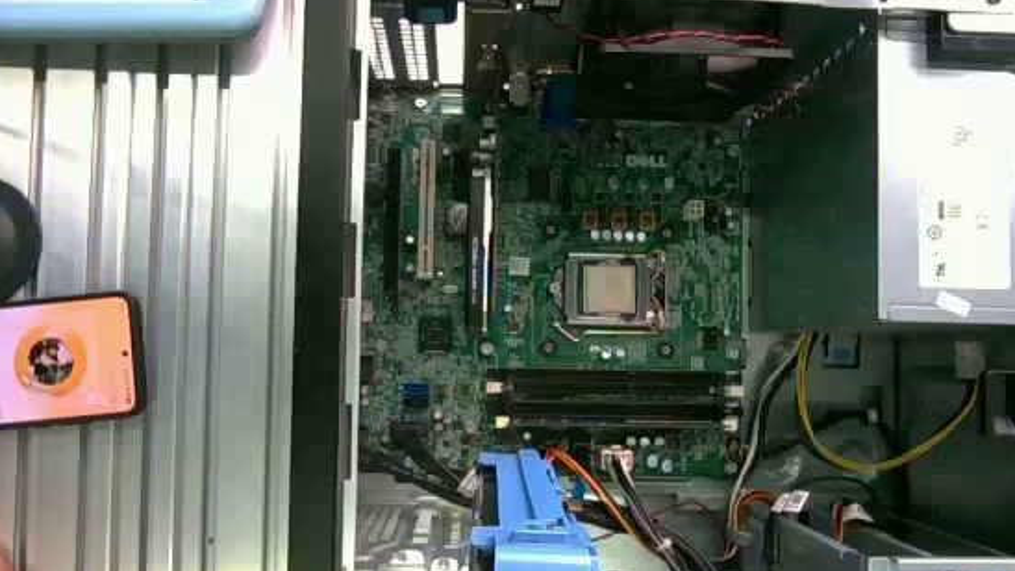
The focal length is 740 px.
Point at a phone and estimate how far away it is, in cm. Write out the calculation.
Position in the image: (49, 362)
Edge pixels: (11, 304), (22, 426)
Size in pixels = √((22 − 11)² + (426 − 304)²) = 122 px
Physical size ≈ 7.6 cm
Depth = focal length × physical size / size in pixels = 740 × 7.6 / 122 = 46.1 cm
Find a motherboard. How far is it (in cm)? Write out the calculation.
Position in the image: (554, 266)
Edge pixels: (547, 442), (560, 125)
Size in pixels = √((560 − 547)² + (442 − 125)²) = 317 px
Physical size ≈ 20.0 cm
Depth = focal length × physical size / size in pixels = 740 × 20.0 / 317 = 46.7 cm
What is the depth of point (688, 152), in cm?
47.0
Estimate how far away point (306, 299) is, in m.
0.30
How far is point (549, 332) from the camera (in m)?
0.46
